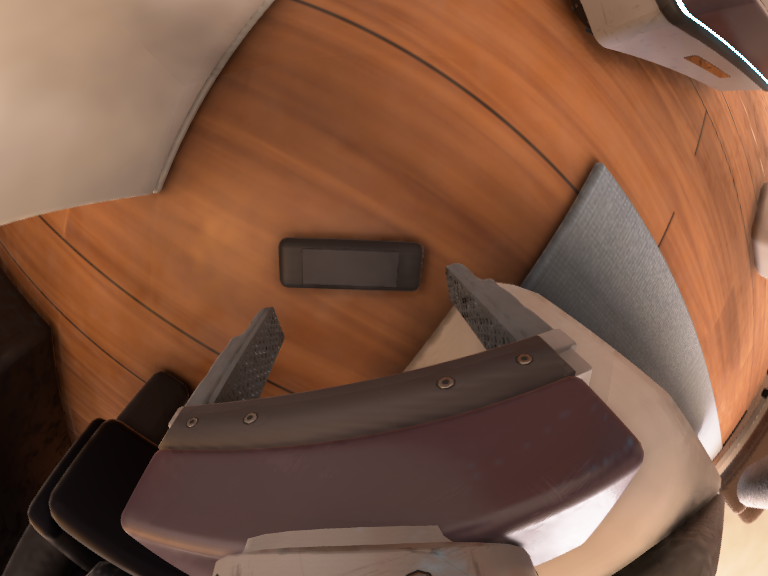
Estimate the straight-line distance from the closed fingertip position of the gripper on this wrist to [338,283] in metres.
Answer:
0.096

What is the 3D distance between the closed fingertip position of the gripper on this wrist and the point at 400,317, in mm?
136

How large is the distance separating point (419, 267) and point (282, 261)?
0.426 feet

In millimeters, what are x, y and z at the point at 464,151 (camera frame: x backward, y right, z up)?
(-262, 79, 133)

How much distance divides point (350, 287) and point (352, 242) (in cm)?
4.3

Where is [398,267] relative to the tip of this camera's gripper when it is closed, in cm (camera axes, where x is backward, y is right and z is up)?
(-9.3, 2.8, 2.9)

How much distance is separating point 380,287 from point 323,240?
7.0 centimetres

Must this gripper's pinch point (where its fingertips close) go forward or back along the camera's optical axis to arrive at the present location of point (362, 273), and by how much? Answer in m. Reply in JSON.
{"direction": "forward", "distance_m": 0.089}

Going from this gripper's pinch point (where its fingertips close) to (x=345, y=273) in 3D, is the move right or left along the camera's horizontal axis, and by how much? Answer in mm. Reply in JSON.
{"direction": "left", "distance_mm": 21}

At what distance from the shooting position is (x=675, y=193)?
289mm

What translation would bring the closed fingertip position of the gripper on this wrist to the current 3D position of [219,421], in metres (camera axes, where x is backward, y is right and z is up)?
(0.118, -0.031, -0.026)

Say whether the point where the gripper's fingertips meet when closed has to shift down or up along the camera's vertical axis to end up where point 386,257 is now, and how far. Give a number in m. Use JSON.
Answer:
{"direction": "up", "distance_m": 0.038}

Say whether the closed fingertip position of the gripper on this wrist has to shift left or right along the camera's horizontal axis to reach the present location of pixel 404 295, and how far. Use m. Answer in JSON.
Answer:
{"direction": "right", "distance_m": 0.035}

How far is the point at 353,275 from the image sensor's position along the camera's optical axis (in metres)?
0.274

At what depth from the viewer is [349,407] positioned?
0.066 metres

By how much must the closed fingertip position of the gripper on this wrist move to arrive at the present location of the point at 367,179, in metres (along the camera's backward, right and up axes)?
(-0.081, -0.001, 0.111)

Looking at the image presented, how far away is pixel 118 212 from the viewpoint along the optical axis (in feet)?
0.803

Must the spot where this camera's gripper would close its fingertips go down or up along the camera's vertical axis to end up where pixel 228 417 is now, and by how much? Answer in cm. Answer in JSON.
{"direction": "down", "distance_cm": 2.5}

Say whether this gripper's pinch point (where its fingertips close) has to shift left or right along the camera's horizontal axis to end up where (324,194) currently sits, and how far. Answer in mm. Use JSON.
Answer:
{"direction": "left", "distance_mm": 42}

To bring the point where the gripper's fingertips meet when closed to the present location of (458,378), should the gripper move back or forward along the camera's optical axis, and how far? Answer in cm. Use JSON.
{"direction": "back", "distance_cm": 11.8}
